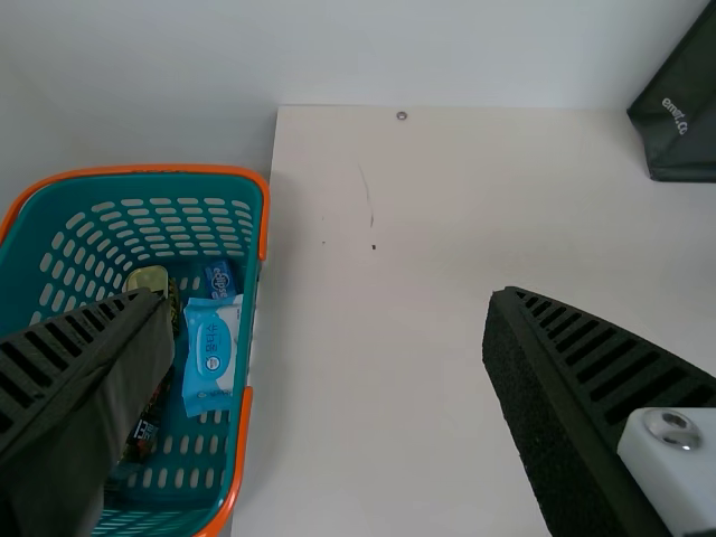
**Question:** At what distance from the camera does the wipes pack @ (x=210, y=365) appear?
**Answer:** About 0.527 m

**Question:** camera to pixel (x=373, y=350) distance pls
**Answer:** About 0.451 m

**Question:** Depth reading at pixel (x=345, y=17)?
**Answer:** About 0.498 m

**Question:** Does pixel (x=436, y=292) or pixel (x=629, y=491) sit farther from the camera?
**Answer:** Pixel (x=436, y=292)

